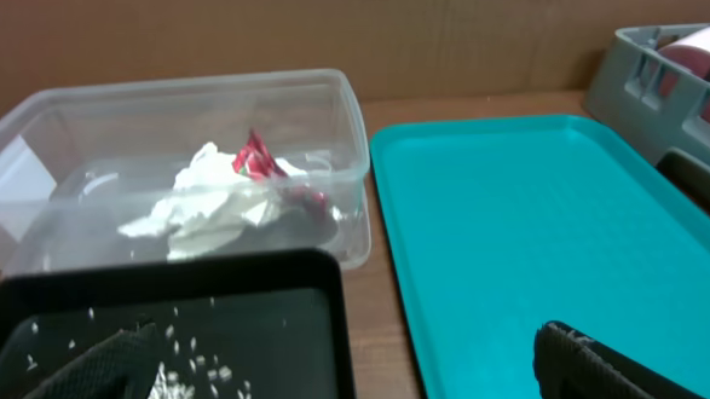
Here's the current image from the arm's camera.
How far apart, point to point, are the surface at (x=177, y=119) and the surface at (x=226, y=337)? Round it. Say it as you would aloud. Twenty-four centimetres.
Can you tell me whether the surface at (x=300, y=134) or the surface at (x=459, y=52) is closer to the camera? The surface at (x=300, y=134).
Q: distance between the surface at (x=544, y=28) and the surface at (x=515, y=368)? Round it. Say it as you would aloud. Forty-seven centimetres.
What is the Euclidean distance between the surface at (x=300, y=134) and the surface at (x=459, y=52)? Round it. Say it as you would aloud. Twenty-seven centimetres.
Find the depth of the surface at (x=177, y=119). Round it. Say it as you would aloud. Forty-one centimetres.
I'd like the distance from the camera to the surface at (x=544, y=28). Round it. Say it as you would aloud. Fifty-four centimetres.
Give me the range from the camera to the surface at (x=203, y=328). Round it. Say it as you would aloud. Thirty centimetres.
